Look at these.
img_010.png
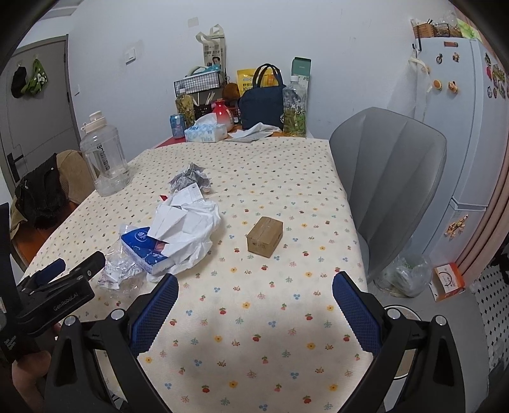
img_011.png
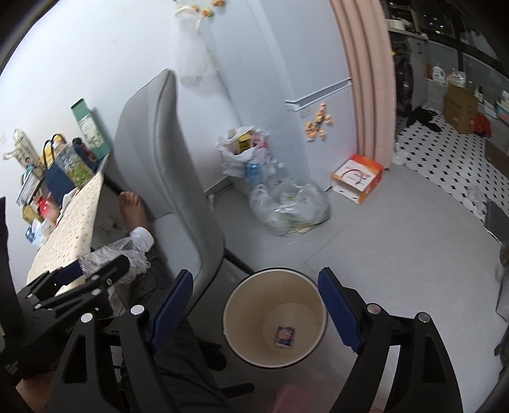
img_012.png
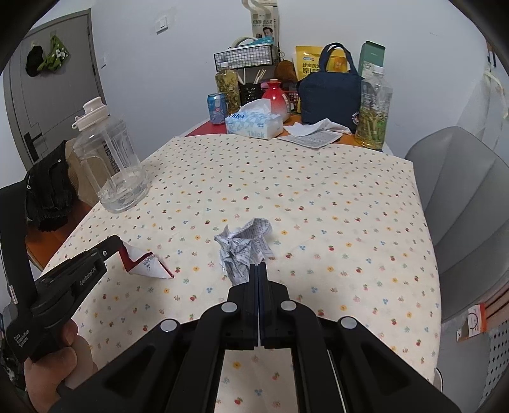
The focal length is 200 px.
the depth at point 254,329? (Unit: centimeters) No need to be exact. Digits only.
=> 7
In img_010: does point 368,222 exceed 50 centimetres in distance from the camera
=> Yes.
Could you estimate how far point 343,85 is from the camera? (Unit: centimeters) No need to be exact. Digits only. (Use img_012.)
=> 41
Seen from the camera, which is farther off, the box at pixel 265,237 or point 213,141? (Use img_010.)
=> point 213,141
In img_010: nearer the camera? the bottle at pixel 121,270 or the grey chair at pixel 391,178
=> bottle
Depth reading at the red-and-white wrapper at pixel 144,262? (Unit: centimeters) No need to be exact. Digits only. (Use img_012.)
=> 21
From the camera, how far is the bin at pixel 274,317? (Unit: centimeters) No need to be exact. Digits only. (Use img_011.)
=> 59
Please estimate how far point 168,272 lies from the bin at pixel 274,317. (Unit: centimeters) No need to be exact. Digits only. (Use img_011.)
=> 37
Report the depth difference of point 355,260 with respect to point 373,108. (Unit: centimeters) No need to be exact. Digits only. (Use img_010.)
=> -34
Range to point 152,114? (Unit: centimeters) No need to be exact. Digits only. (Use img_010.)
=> 103
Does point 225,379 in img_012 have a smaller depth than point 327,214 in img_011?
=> Yes.
